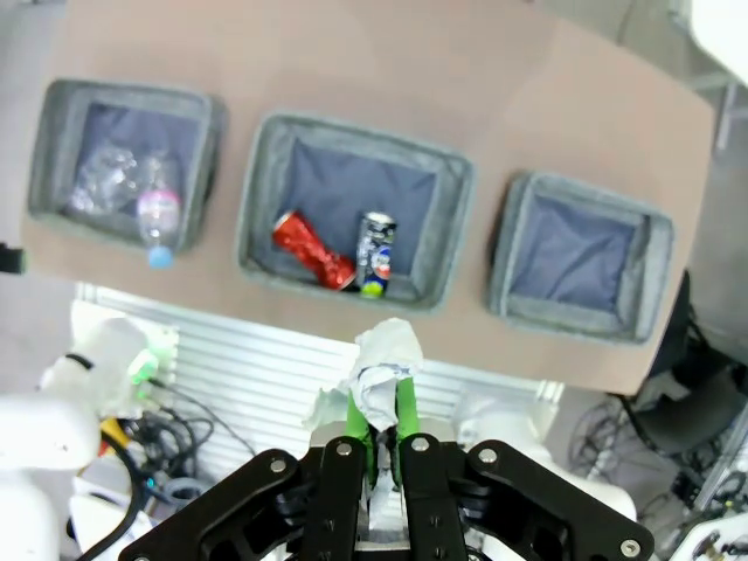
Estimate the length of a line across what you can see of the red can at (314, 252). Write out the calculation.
Real size ≈ 12.7 cm
Opposite edges: (278, 220), (348, 283)
Size in the image = √((348 - 278)² + (283 - 220)²) = 94 px
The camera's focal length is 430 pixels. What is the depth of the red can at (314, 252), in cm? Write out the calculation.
Depth = focal length · real size / size in the image = 430 · 12.7 / 94 = 58.1 cm
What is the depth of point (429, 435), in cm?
11.1
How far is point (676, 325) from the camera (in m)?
1.191
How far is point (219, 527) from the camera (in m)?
0.080
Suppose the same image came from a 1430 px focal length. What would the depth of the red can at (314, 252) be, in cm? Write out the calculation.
Depth = focal length · real size / size in the image = 1430 · 12.7 / 94 = 193.2 cm
